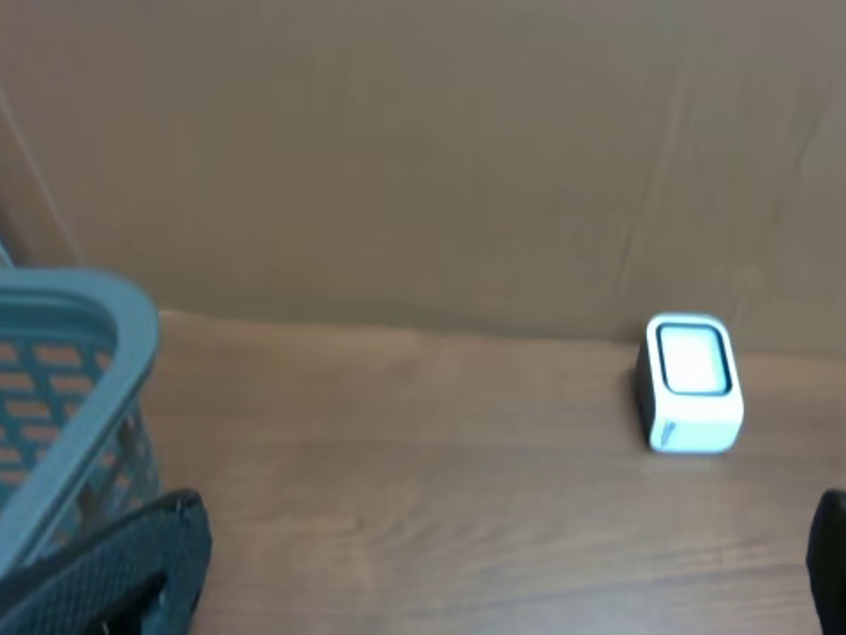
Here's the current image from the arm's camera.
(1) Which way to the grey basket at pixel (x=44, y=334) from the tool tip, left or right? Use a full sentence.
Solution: From the hand's current position, the grey basket is to the left.
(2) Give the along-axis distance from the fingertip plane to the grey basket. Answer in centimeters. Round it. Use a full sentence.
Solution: The forward offset of the grey basket from the gripper's fingertips along the gripper's axis is 21 centimetres.
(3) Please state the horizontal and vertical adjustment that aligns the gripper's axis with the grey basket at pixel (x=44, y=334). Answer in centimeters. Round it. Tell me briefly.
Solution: Shift 25 centimetres to the left and 7 centimetres down.
